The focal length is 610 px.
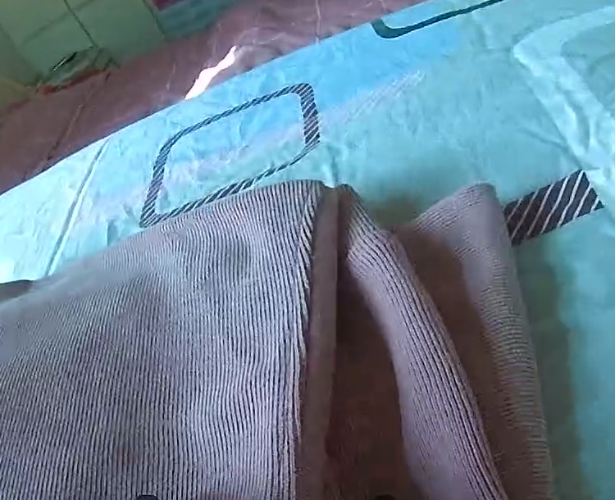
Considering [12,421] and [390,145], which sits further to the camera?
[390,145]

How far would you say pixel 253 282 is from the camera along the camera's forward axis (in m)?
0.179

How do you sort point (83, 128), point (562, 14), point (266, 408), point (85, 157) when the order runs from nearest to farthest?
point (266, 408) → point (562, 14) → point (85, 157) → point (83, 128)

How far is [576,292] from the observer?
183mm

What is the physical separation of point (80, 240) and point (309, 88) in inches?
6.68

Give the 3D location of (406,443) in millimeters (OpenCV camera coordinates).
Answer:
(23, 43, 133)

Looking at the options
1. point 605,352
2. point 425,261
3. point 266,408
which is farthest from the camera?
point 425,261

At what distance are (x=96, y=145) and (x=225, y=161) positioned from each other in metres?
0.176

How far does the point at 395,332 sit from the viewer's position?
0.153 meters

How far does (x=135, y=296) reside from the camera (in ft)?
0.652

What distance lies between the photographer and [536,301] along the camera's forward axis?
0.187 metres

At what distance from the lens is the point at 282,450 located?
130 millimetres

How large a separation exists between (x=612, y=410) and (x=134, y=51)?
2.558 metres

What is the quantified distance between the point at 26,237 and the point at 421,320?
336mm

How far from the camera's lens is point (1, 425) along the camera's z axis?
16.4 centimetres

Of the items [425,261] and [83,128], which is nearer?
[425,261]

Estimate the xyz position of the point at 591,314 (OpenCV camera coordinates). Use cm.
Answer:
(8.8, 1.7, 17.5)

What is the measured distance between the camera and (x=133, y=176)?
392mm

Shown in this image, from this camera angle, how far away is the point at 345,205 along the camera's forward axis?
7.77 inches

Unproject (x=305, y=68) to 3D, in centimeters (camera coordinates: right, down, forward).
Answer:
(0.0, -12.5, 41.0)

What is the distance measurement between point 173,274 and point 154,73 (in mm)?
1618

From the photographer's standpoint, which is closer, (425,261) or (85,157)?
(425,261)

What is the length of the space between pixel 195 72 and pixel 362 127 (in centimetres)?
129.5
